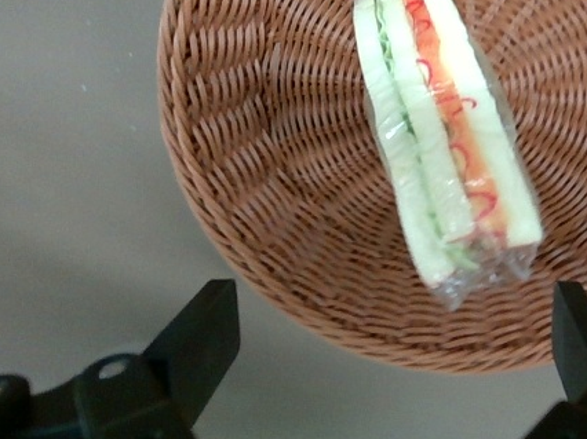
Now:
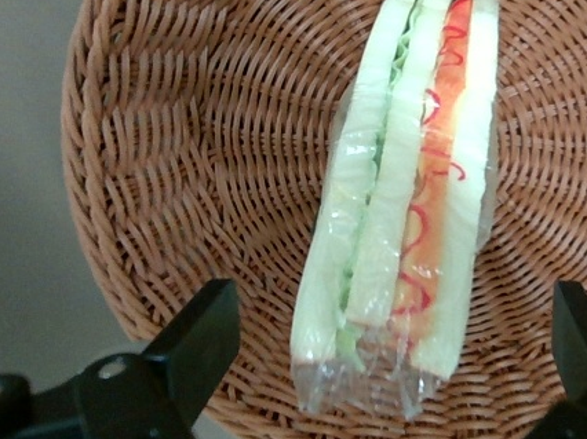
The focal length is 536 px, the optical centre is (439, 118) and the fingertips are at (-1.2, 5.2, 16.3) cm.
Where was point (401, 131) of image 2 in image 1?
[415, 100]
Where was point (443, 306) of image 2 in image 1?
[505, 197]
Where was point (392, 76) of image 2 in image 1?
[388, 67]
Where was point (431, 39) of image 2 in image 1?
[401, 22]
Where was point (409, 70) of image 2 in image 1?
[398, 54]
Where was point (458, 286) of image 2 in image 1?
[508, 177]
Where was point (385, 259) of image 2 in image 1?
[446, 189]
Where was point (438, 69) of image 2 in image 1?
[416, 40]
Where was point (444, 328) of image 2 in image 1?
[515, 210]
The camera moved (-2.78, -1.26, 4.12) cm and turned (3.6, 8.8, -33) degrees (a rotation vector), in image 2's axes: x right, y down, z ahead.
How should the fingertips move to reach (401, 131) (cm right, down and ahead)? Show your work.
Same point in image 1: (415, 100)
Lens distortion: small
Corrected for the turn = (415, 100) rotated by (-3.6, -8.8, 33) degrees = (340, 98)
Parallax in x = 340 - 401 = -61 px
Pixels from centre = 340 - 439 = -99 px
Depth = (focal length · move right - pixels from centre · move ahead) / parallax = (536 · (-2.78) - (-99) · 4.12) / (-61) = (-1490.08 - (-407.88)) / (-61) = -1082.2 / (-61) = 17.7 cm
Right of the camera = (x - centre x) · depth / focal length = (401 - 439) · 17.7 / 536 = -1.3 cm
Down from the camera = (y - centre y) · depth / focal length = (131 - 118) · 17.7 / 536 = 0.4 cm
Offset = (right, down, depth) - fingertips = (-1.3, 0.4, 17.7) - (-1.2, 5.2, 16.3) = (-0.1, -4.8, 1.4) cm
Between the fingers? no
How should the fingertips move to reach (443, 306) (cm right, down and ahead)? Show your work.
Same point in image 1: (505, 197)
Lens distortion: small
Corrected for the turn = (505, 197) rotated by (-3.6, -8.8, 33) degrees = (363, 230)
Parallax in x = 363 - 443 = -80 px
Pixels from centre = 363 - 439 = -76 px
Depth = (focal length · move right - pixels from centre · move ahead) / parallax = (536 · (-2.78) - (-76) · 4.12) / (-80) = (-1490.08 - (-313.12)) / (-80) = -1176.96 / (-80) = 14.7 cm
Right of the camera = (x - centre x) · depth / focal length = (443 - 439) · 14.7 / 536 = 0.1 cm
Down from the camera = (y - centre y) · depth / focal length = (306 - 118) · 14.7 / 536 = 5.2 cm
Offset = (right, down, depth) - fingertips = (0.1, 5.2, 14.7) - (-1.2, 5.2, 16.3) = (1.3, 0.0, -1.6) cm
Between the fingers? yes
